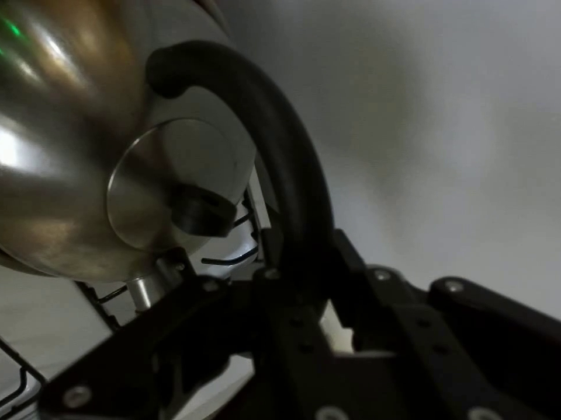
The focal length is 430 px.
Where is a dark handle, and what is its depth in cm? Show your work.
Pixel: (196, 63)
Edge pixels: (180, 44), (332, 235)
Apparent size = sqrt((332 - 180)**2 + (235 - 44)**2) = 244 px
Real size ~ 8.6 cm
Depth = focal length * real size / apparent size = 430 * 8.6 / 244 = 15.2 cm
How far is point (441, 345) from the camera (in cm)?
9.0
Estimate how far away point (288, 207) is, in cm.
13.7
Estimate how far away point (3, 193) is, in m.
0.18
